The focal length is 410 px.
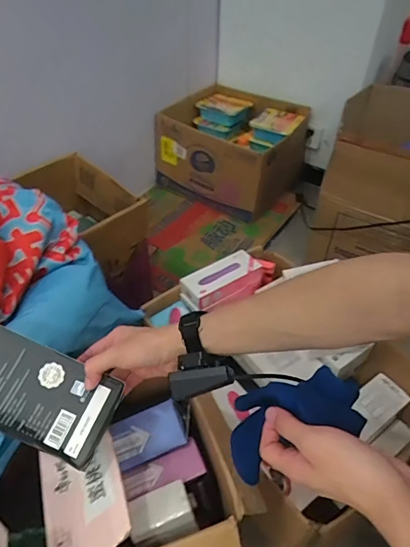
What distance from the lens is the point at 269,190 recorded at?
1.336 meters

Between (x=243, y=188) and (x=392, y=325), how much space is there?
3.372 feet

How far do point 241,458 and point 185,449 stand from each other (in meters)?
0.160

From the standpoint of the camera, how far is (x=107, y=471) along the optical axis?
0.500 meters

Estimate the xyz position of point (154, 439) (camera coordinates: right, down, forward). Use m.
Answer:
(-0.074, 0.243, 0.603)

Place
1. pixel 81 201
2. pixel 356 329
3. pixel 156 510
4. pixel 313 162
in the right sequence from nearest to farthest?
pixel 356 329 → pixel 156 510 → pixel 81 201 → pixel 313 162

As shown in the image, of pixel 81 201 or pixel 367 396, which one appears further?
pixel 81 201

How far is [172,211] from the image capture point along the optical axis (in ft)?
4.908

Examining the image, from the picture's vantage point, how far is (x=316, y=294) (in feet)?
1.237

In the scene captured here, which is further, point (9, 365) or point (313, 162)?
point (313, 162)

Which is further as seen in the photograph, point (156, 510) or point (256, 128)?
point (256, 128)

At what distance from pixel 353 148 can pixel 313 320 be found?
69.6cm

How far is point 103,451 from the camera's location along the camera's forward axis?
514mm

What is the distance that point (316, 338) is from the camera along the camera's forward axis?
397 millimetres

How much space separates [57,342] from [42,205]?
0.824 feet

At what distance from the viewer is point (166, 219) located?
1.510 m

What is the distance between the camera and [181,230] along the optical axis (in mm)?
1378

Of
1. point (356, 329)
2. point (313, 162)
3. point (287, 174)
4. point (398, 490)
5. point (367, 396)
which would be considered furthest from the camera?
point (313, 162)

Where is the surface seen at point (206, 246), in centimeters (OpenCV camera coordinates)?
(0.3, -8.6, 131.0)

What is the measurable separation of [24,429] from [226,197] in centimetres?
105.6

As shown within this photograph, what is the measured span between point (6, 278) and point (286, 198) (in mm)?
1003

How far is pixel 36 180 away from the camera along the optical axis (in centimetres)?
117.7

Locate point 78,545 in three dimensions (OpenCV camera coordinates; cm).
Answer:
(-14.1, 30.2, 45.7)
